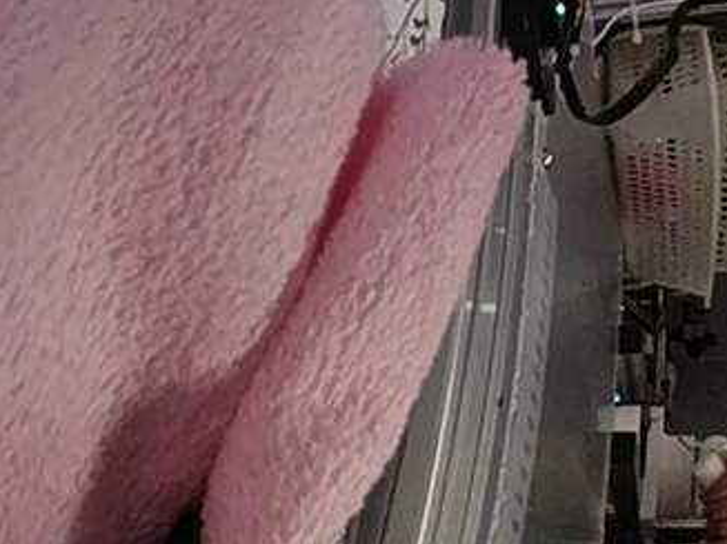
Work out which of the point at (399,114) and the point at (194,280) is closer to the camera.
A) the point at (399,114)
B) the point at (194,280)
B
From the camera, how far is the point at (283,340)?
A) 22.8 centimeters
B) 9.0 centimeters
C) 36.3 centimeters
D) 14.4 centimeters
B
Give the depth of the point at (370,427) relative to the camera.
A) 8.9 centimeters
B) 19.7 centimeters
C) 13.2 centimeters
A
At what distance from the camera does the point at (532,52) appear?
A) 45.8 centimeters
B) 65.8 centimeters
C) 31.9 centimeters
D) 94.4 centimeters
C
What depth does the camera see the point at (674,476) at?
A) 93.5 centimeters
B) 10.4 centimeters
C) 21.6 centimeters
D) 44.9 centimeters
A
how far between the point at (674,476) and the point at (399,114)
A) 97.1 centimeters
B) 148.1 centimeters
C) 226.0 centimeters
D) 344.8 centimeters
A
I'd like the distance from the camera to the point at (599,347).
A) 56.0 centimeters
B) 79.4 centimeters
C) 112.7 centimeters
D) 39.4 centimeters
A
